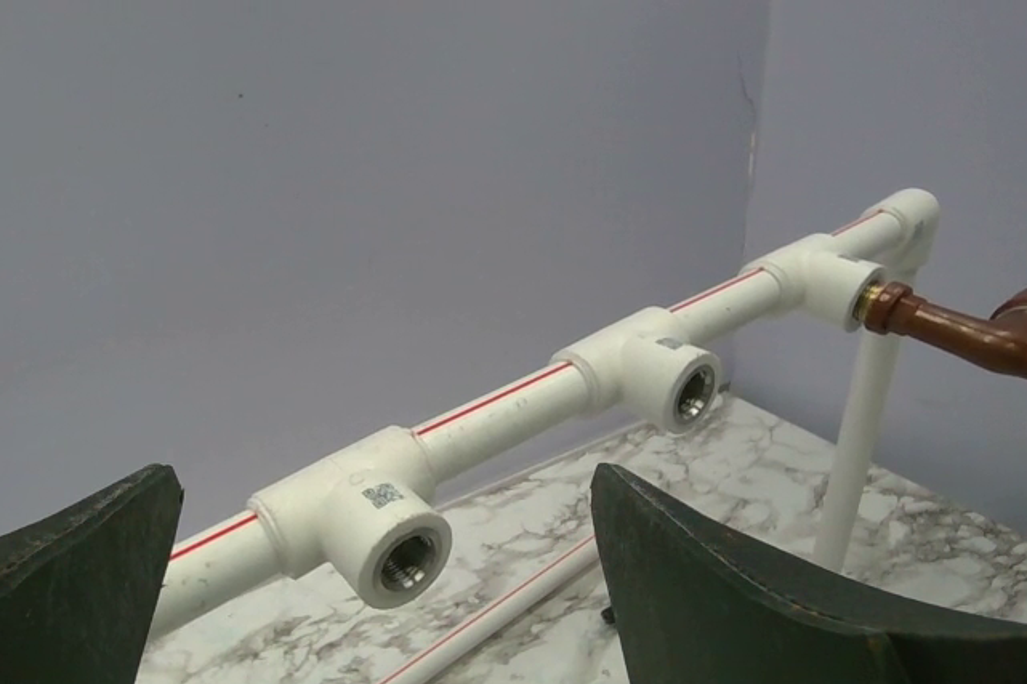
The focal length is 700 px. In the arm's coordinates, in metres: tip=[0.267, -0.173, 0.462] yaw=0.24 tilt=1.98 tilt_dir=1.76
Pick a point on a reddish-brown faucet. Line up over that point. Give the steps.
Reddish-brown faucet: pixel (1026, 343)
Spot straight below the gripper: below the image
Offset right in the image ≈ 0.279 m
Offset up in the image ≈ 0.157 m
Image right, in the arm's axes = (cos(yaw), sin(yaw)) = (cos(0.24), sin(0.24)) = (0.971, 0.238)
Image up, in the arm's axes = (-sin(yaw), cos(yaw)) = (-0.238, 0.971)
Move = offset right × image right + offset up × image up = 0.279 × (0.971, 0.238) + 0.157 × (-0.238, 0.971) = (0.234, 0.219) m
Target = tip + move = (0.267, -0.173) + (0.234, 0.219) = (0.501, 0.046) m
Distance to move = √(0.234² + 0.219²) = 0.320 m
Lined up already (within 0.02 m)? 0.320 ≥ 0.02, so no
